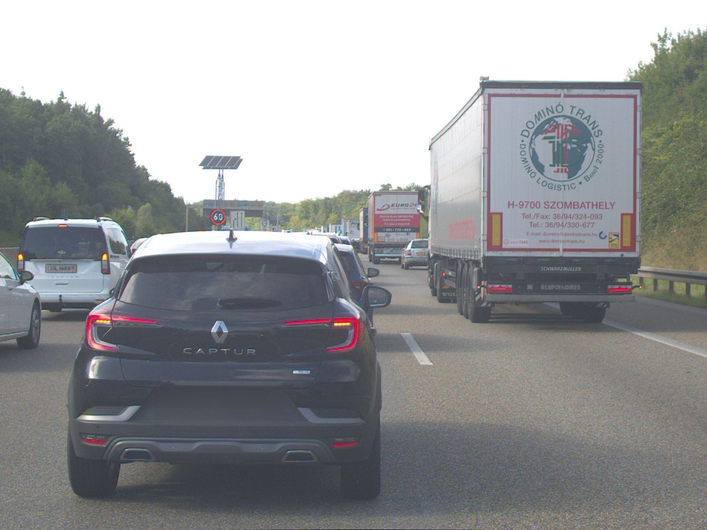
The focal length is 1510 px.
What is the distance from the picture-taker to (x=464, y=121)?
31.3m

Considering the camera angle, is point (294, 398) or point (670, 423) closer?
point (294, 398)

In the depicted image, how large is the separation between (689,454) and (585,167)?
13.3m

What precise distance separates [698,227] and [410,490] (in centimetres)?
4544

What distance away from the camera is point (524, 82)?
78.2 ft

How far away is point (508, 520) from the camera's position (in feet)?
27.3

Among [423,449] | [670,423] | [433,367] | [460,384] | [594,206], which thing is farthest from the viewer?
[594,206]

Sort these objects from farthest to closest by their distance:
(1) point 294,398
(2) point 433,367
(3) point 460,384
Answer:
(2) point 433,367
(3) point 460,384
(1) point 294,398

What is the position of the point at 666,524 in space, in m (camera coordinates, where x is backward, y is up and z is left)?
(-8.30, -1.41, -1.72)

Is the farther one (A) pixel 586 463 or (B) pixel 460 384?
(B) pixel 460 384

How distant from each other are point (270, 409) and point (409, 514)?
1004 mm

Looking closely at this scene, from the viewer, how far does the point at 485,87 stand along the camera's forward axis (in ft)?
78.1

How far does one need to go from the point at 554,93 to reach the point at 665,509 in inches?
620

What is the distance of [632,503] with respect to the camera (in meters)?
8.86

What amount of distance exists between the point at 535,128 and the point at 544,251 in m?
1.93

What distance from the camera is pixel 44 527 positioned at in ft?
26.2

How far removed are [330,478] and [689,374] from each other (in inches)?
361

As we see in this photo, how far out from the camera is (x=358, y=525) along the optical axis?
809 centimetres

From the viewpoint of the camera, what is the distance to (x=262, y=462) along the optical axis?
796cm

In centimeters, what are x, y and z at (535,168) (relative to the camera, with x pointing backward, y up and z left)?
(-2390, 152, -288)

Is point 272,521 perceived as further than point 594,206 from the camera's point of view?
No

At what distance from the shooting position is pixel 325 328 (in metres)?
8.08

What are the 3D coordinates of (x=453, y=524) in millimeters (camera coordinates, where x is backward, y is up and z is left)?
(-8237, -1405, -543)
